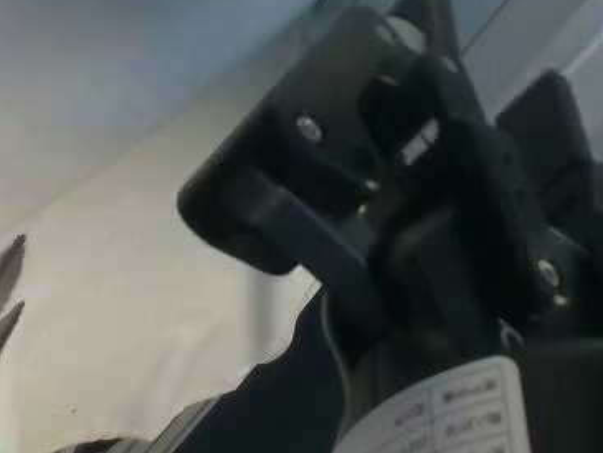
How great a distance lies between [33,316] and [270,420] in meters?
0.560

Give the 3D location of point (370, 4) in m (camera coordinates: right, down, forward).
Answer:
(0.040, -0.130, 0.582)

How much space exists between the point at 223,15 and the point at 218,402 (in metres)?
0.695

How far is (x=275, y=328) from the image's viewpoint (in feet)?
3.311

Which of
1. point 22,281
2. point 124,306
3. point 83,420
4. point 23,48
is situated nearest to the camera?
point 23,48

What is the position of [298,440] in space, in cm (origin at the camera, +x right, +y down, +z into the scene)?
(-0.4, 25.9, 122.5)

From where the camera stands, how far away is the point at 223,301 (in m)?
0.897

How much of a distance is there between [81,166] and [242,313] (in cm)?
39.0

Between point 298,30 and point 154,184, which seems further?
point 154,184

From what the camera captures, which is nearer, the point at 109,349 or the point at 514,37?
the point at 514,37

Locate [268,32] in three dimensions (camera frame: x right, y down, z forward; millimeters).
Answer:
(-18, -108, 560)

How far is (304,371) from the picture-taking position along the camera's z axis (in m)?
1.199

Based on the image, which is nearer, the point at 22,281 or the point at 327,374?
the point at 22,281

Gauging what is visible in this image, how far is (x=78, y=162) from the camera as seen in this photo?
22.48 inches

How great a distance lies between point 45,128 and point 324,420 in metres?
0.746

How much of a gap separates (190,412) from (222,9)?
66.7 cm

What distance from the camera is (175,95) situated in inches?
22.07

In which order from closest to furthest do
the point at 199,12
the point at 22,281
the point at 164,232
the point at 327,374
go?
the point at 199,12, the point at 22,281, the point at 164,232, the point at 327,374

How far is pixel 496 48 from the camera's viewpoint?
53.0 cm

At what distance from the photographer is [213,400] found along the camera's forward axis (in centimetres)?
114.2

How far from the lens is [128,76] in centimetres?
54.1

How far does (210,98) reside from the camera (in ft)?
2.035

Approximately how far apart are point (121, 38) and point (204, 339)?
18.24 inches
